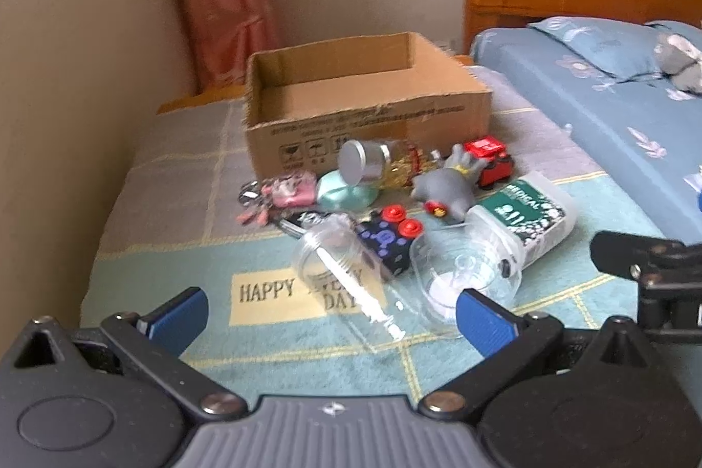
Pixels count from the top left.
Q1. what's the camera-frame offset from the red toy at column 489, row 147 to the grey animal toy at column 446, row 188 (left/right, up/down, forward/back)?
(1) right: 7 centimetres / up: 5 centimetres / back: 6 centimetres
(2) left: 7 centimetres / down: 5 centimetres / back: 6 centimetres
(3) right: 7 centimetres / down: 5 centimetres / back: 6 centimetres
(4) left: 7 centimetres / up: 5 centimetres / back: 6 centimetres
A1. 2

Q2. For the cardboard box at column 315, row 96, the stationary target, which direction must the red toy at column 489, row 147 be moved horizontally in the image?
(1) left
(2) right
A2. 1

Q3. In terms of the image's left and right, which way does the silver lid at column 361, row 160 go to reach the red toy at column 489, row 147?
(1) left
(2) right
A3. 2

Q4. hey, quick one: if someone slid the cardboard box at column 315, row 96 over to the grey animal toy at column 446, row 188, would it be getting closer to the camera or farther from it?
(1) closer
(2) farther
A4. 1

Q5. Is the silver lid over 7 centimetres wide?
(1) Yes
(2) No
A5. 2

